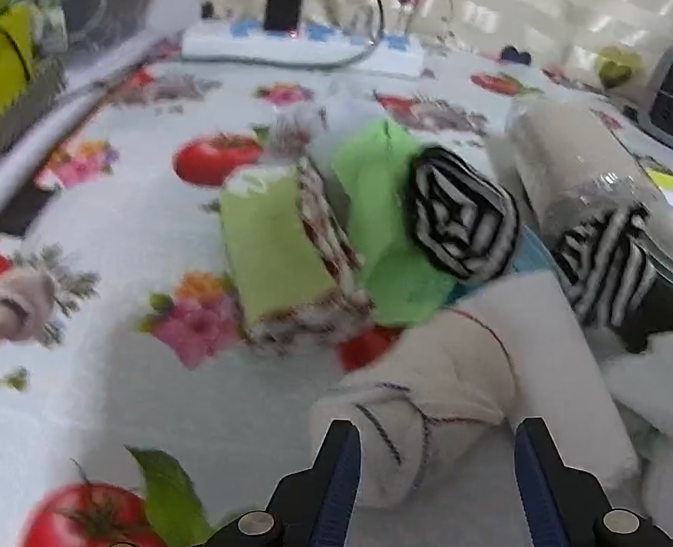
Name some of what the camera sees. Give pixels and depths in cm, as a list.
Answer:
- green folded cloth (276, 250): 20.4 cm
- bright green cloth (384, 204): 23.7 cm

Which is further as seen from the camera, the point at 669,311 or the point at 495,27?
the point at 495,27

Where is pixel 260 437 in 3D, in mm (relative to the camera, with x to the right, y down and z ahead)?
(-31, 62, 174)

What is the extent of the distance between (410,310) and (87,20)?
483 millimetres

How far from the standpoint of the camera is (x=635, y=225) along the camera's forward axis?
0.198 m

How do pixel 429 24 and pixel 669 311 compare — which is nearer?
pixel 669 311

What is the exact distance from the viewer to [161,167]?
0.975 ft

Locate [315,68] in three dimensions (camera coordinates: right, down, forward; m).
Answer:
(-0.029, -0.207, 0.449)

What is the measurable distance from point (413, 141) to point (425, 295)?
0.085m

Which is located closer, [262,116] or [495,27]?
[262,116]

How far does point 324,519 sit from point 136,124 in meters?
0.343

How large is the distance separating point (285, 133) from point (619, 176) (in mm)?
201

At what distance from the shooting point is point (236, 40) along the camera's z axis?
0.440 meters

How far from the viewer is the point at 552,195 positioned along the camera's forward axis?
0.255 m

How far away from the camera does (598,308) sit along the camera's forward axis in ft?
0.652

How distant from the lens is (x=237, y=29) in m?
0.459

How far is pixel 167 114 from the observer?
35.3 centimetres

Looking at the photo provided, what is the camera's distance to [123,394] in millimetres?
180
